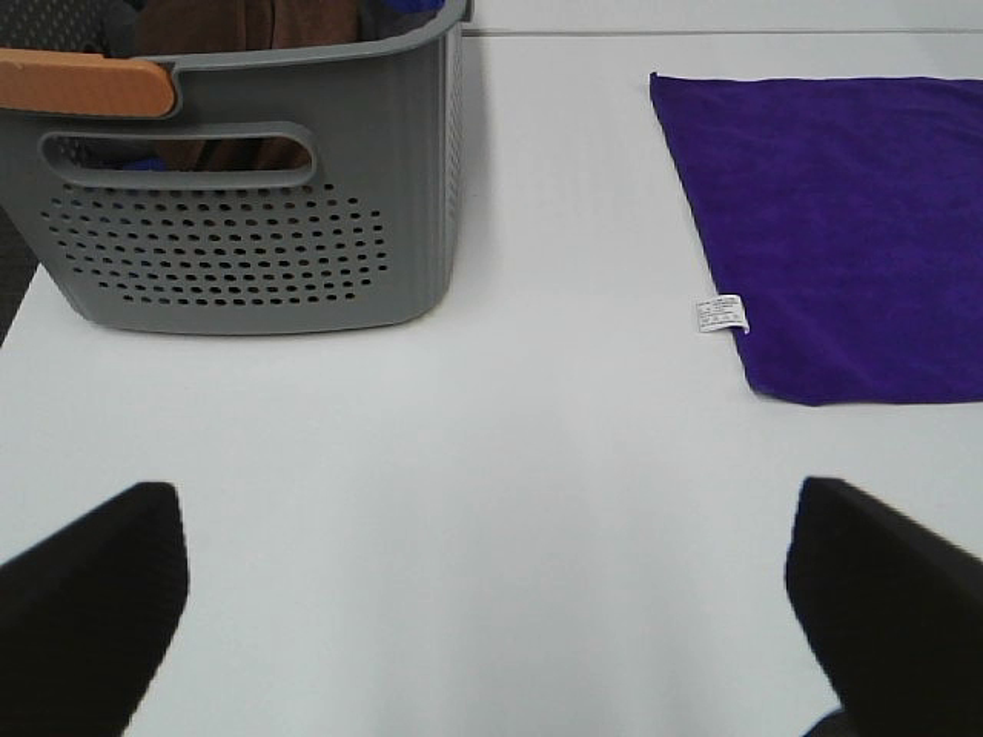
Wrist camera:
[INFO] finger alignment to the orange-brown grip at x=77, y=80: 157 millimetres left; 59 millimetres up
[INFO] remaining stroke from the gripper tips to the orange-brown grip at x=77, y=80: 214 millimetres
